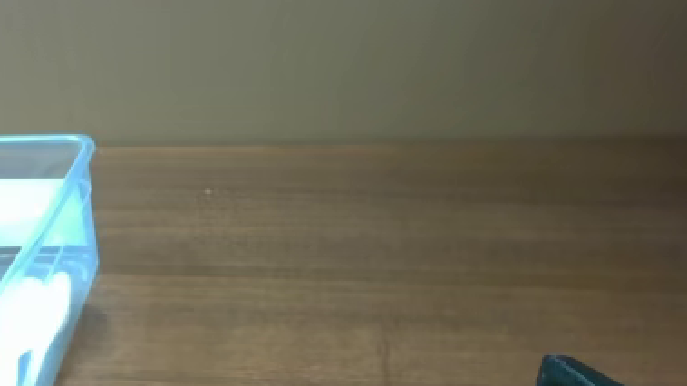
1. the depth at the spot at pixel column 410, row 327?
38.7 centimeters
2. Nearer to camera: the spot at pixel column 640, row 156, or the spot at pixel column 677, row 274?
the spot at pixel column 677, row 274
3. i need the depth for the spot at pixel column 196, row 196
51.7 centimeters
4. How far does the spot at pixel column 519, row 270 lie from the point of view of this shot?
44.9 centimeters
5. Give me the range from the camera to the spot at pixel column 194, row 164.
57.6 centimeters
